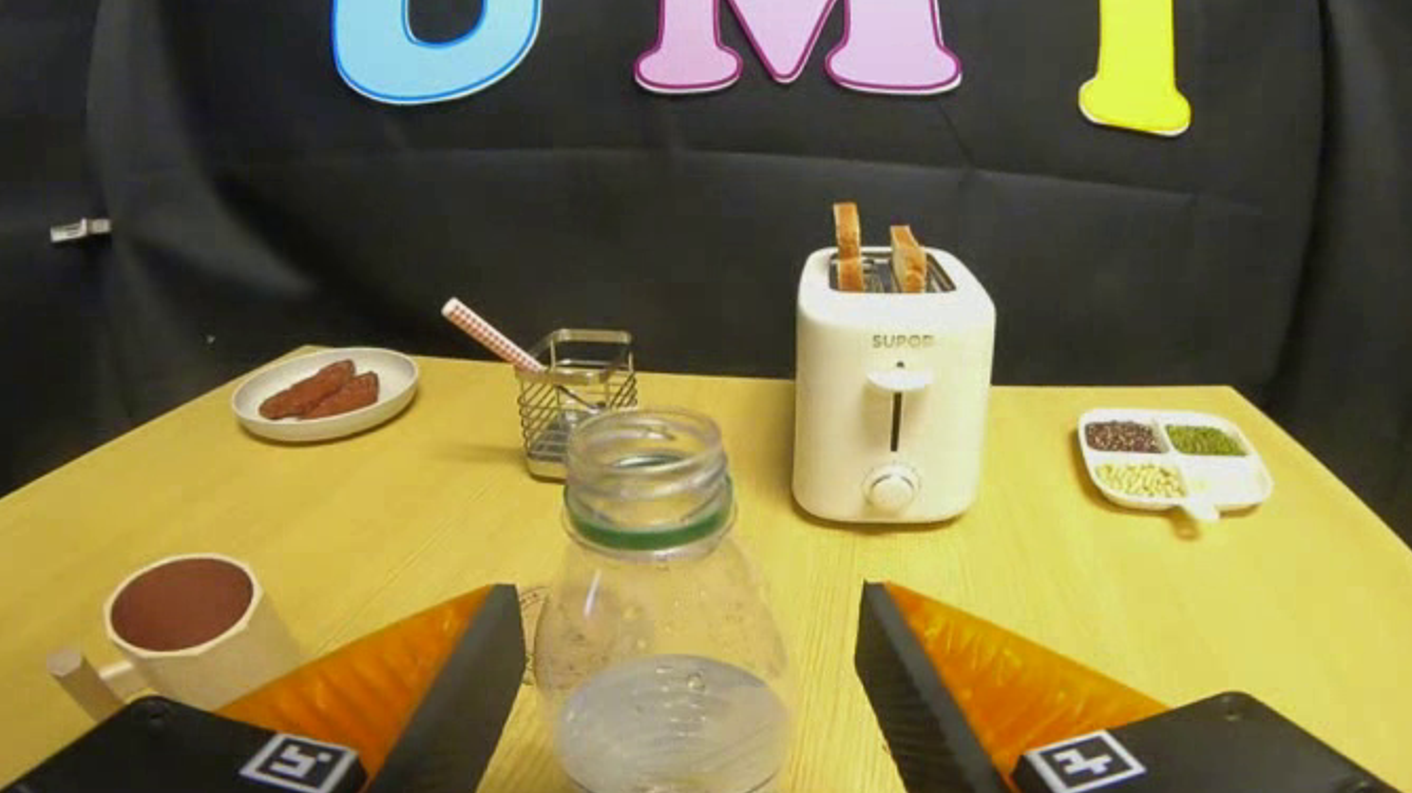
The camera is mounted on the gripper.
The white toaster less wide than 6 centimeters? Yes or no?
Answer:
No.
